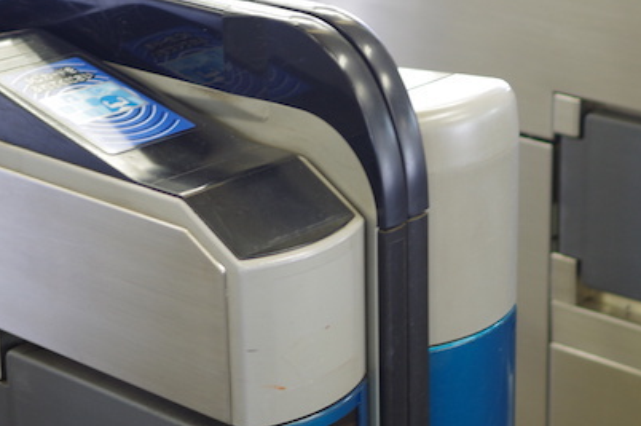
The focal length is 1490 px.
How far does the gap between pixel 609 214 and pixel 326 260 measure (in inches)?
34.8

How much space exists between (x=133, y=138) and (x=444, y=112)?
10.9 inches

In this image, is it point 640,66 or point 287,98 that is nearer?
point 287,98

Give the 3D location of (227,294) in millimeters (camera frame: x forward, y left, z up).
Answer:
(1159, 72, -63)

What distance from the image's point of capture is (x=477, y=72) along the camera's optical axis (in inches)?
79.8

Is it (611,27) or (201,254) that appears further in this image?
(611,27)

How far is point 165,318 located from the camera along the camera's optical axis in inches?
48.0

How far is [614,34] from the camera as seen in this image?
189 cm

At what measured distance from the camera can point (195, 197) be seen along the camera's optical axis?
1.20 m

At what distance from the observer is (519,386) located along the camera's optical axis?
2.19 m

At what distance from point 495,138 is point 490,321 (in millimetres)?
175

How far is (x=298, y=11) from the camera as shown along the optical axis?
51.8 inches

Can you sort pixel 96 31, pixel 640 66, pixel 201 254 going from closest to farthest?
pixel 201 254 → pixel 96 31 → pixel 640 66

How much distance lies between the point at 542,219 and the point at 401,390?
799mm

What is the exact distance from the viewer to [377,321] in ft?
4.18

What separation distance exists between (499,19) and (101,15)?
2.38 feet

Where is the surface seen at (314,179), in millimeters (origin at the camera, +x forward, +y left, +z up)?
(1274, 5, 29)

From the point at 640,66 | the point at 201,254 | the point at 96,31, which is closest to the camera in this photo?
the point at 201,254

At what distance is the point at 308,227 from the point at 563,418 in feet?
3.44

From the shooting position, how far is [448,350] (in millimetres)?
1377

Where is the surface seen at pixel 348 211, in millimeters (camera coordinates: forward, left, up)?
(1252, -24, 1)

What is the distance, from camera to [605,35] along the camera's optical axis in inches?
74.9

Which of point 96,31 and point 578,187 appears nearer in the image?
point 96,31
